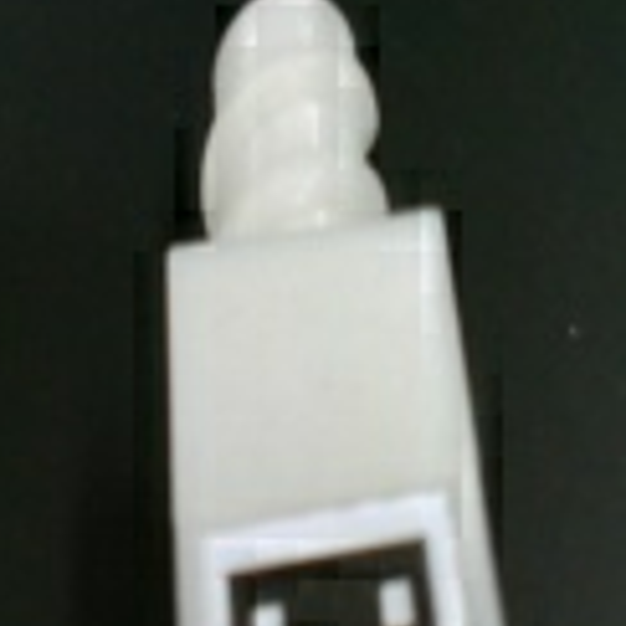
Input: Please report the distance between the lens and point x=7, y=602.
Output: 105mm from the camera.
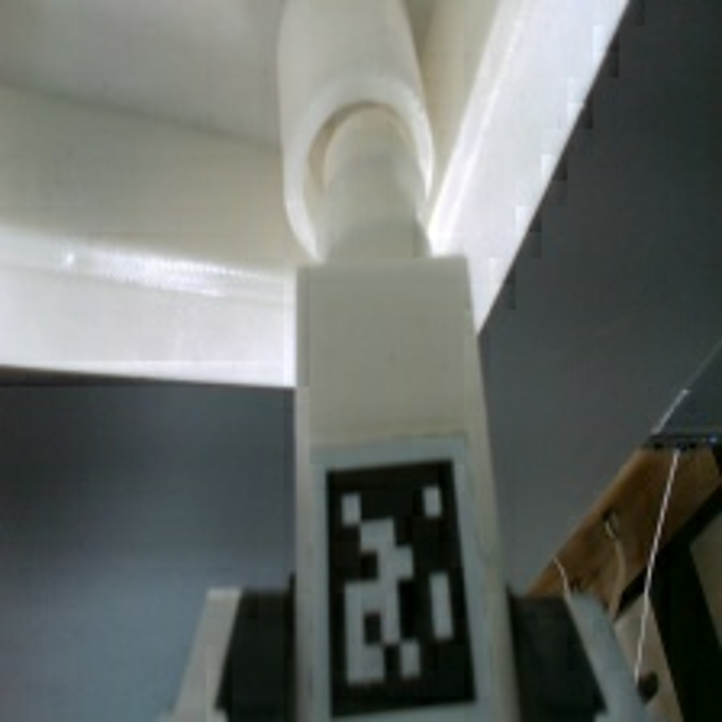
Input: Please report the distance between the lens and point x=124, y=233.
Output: 111mm from the camera.
